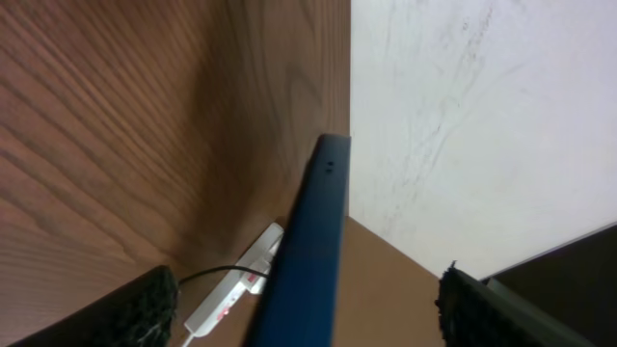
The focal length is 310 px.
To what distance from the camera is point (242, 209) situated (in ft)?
1.381

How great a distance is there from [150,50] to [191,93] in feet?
0.162

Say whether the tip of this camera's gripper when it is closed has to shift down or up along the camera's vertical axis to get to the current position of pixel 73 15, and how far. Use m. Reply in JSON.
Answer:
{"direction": "up", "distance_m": 0.115}

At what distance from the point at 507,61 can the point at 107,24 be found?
30.7 cm

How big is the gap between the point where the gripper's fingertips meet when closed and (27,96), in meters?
0.180

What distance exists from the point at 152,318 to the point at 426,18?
32.1 cm

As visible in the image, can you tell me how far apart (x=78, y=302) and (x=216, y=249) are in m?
0.171

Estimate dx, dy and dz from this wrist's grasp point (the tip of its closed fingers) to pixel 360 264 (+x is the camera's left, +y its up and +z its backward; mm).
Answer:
(-143, -229, -814)

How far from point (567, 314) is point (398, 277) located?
0.398 metres

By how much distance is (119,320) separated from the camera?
0.068 m

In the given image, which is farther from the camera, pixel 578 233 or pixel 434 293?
pixel 434 293

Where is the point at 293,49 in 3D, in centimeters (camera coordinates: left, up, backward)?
(1.8, 12.7, -31.8)

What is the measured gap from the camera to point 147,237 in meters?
0.301

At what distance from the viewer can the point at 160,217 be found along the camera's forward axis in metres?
0.299

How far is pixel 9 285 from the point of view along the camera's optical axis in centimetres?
21.5

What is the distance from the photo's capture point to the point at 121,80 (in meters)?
0.198

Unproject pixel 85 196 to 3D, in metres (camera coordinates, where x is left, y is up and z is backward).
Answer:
(0.162, -0.016, -0.223)

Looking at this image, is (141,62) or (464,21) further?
(464,21)

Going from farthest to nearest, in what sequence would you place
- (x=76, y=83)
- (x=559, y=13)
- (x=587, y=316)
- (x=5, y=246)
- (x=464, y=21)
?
(x=587, y=316), (x=464, y=21), (x=559, y=13), (x=5, y=246), (x=76, y=83)

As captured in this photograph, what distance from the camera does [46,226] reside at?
0.696ft

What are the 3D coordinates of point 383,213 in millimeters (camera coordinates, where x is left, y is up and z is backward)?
(-180, -98, -781)

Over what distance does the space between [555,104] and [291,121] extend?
27.1 centimetres

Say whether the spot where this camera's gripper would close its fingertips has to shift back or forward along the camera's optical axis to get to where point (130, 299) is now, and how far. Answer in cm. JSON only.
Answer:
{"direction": "back", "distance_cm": 2.3}

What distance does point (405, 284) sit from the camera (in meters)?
0.866

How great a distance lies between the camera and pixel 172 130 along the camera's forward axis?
0.252 metres

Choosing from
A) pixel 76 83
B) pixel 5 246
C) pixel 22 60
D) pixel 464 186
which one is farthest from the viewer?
pixel 464 186

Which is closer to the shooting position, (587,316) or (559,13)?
(559,13)
